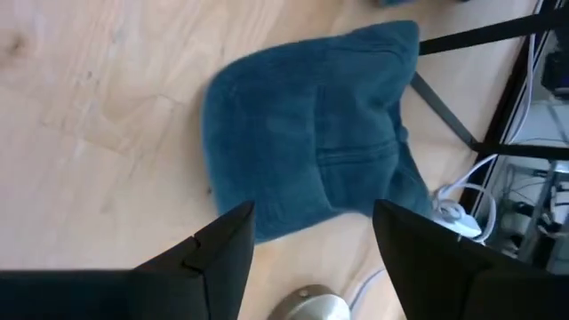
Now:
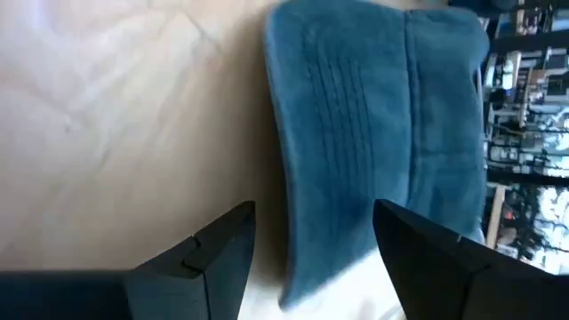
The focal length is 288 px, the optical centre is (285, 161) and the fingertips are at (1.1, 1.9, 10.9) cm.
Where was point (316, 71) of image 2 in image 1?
[230, 115]
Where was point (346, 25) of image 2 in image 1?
[264, 75]
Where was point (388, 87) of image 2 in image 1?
[292, 112]
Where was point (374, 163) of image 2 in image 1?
[273, 163]
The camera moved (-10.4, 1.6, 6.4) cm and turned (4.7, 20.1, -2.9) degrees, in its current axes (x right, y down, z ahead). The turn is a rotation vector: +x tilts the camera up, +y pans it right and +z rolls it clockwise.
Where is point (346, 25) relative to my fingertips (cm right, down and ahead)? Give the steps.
In image 1: (264, 75)
Lens distortion: small
Without the rotation = (264, 75) rotated by (-4.7, -20.1, 2.9) degrees = (161, 90)
Shift in x = 161 - 346 = -185 px
Pixels from centre = 161 - 285 = -124 px
Depth = (focal length × move right - pixels from centre × move ahead) / shift = (288 × (-10.4) - (-124) × 6.4) / (-185) = (-2995.2 - (-793.6)) / (-185) = -2201.6 / (-185) = 11.9 cm
Right of the camera = (x - centre x) × depth / focal length = (346 - 285) × 11.9 / 288 = 2.5 cm
Down from the camera = (y - centre y) × depth / focal length = (25 - 161) × 11.9 / 288 = -5.6 cm
From the fingertips = (right, down, depth) - fingertips = (2.5, -5.6, 11.9) - (1.1, 1.9, 10.9) = (1.4, -7.5, 1.0) cm
Would closing now pinch that exact spot? no
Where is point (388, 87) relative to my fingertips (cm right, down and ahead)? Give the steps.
In image 1: (292, 112)
Lens distortion: small
Without the rotation = (292, 112) rotated by (-4.7, -20.1, 2.9) degrees = (190, 132)
Shift in x = 190 - 388 = -198 px
Pixels from centre = 190 - 285 = -95 px
Depth = (focal length × move right - pixels from centre × move ahead) / shift = (288 × (-10.4) - (-95) × 6.4) / (-198) = (-2995.2 - (-608)) / (-198) = -2387.2 / (-198) = 12.1 cm
Right of the camera = (x - centre x) × depth / focal length = (388 - 285) × 12.1 / 288 = 4.3 cm
Down from the camera = (y - centre y) × depth / focal length = (87 - 161) × 12.1 / 288 = -3.1 cm
From the fingertips = (right, down, depth) - fingertips = (4.3, -3.1, 12.1) - (1.1, 1.9, 10.9) = (3.2, -5.0, 1.2) cm
Would closing now pinch that exact spot? no
